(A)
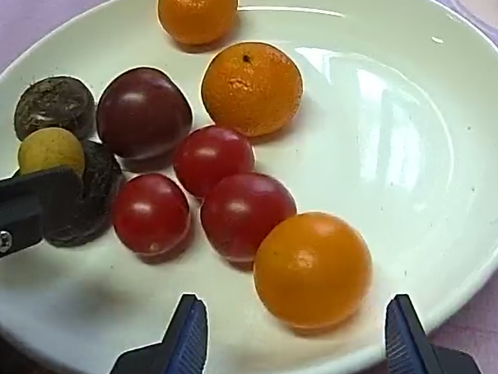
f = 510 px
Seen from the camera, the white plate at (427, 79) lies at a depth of 24.2 centimeters.
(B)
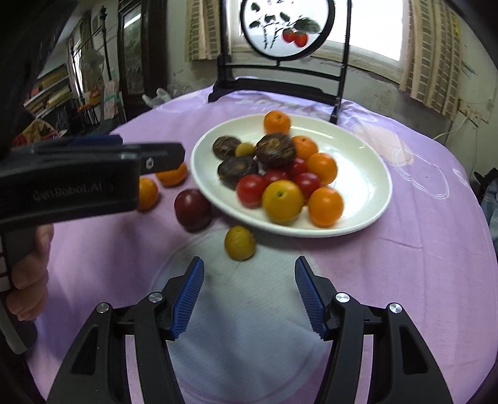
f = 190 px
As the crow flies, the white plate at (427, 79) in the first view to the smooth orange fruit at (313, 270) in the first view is 13.9 centimeters.
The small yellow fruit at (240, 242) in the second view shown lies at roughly 15.4 centimeters from the camera.
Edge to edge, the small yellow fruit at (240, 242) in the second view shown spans 2.7 centimeters.
